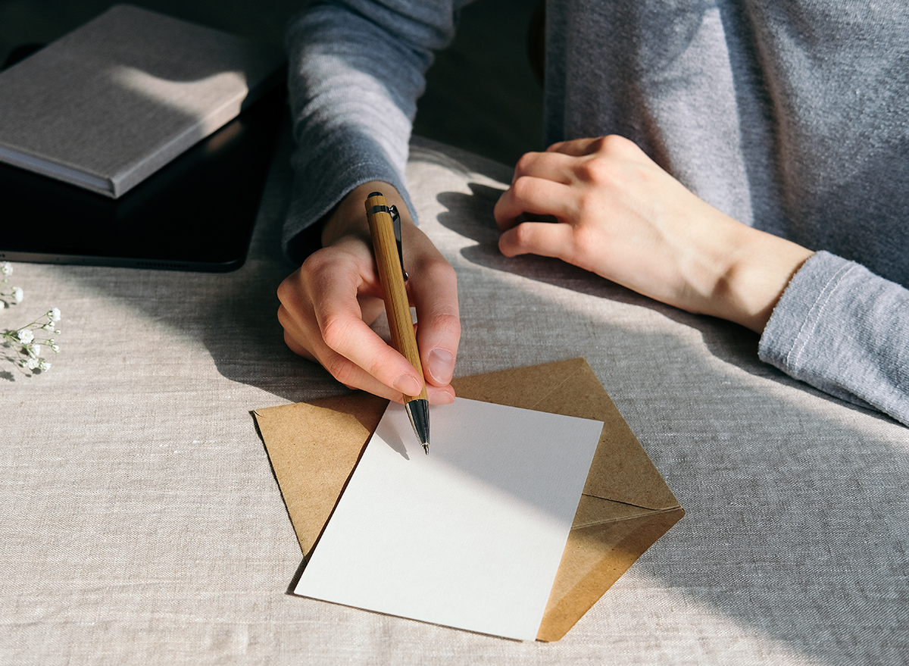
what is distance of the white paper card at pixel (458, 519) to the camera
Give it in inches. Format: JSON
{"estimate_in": 16.4}
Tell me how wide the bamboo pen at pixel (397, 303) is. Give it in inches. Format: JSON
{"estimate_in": 0.4}
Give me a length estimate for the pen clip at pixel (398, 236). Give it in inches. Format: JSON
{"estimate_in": 1.6}
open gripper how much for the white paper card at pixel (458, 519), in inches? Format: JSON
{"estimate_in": 4.5}
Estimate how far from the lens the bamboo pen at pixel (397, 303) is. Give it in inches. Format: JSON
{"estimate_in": 18.2}
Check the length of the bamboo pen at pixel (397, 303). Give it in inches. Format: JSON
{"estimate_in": 5.0}
